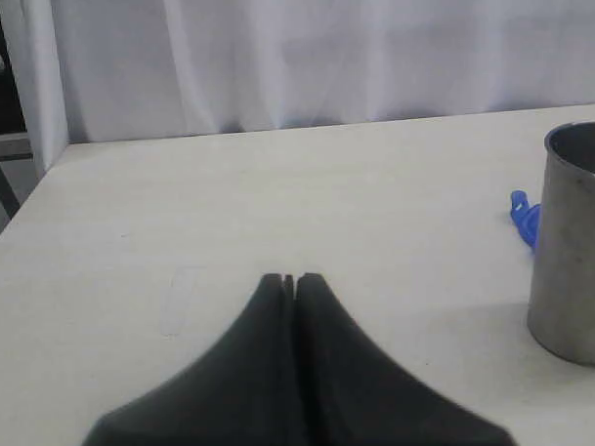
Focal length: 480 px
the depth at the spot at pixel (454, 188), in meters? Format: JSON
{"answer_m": 0.511}

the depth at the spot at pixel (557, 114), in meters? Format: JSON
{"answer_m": 0.656}

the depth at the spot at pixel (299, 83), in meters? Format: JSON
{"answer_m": 0.655}

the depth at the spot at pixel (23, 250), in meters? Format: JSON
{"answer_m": 0.465}

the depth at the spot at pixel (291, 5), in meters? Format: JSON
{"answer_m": 0.597}

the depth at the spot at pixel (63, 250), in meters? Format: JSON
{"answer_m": 0.461}

